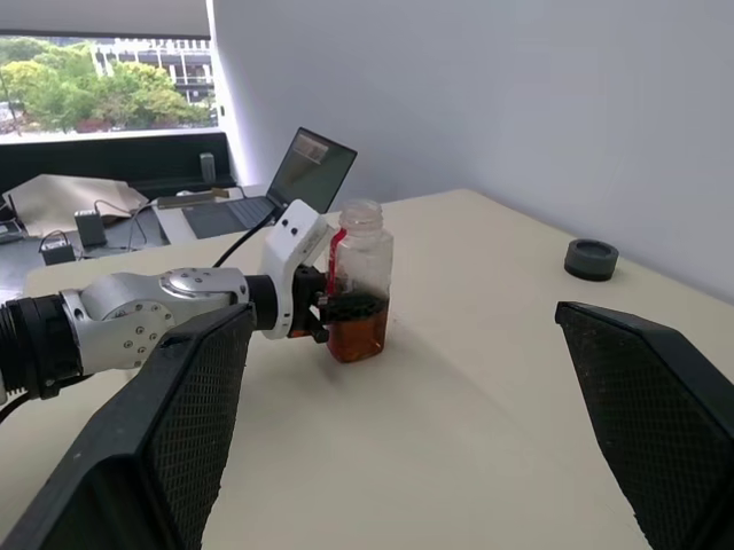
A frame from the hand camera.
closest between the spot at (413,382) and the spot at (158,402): the spot at (158,402)
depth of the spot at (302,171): 38.9 in
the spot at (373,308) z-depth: 16.1 in
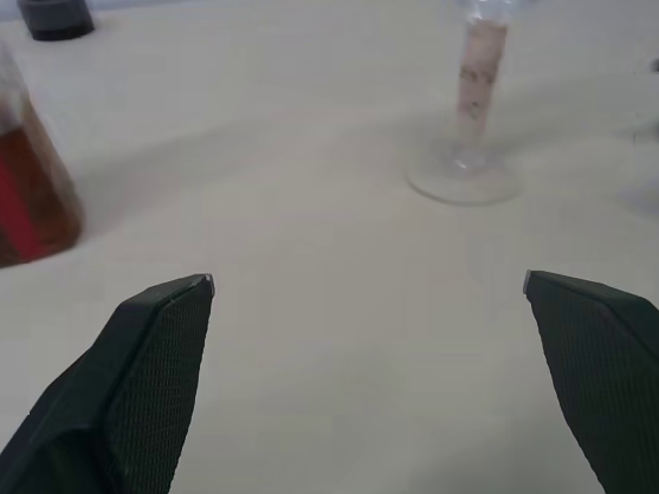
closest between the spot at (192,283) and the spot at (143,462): the spot at (143,462)
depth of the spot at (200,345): 3.8 in
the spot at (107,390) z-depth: 2.4 in
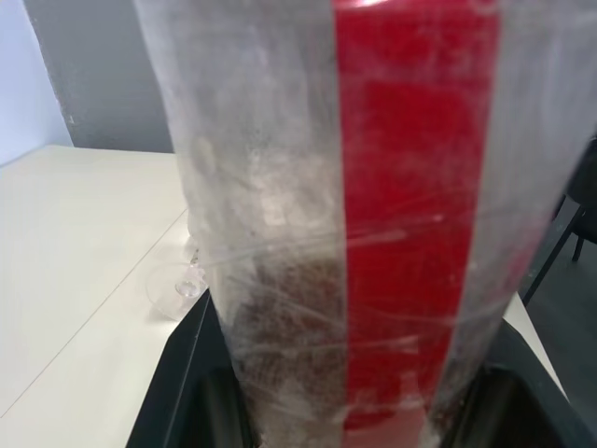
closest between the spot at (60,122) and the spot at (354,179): the spot at (354,179)
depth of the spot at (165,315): 13.7 in
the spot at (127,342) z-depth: 12.8 in
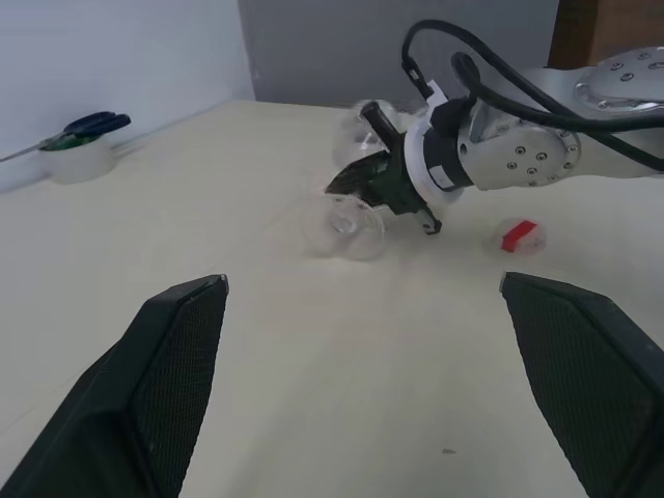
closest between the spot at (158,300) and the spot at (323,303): the spot at (158,300)
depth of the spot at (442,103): 10.9 in
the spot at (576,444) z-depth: 2.9 in
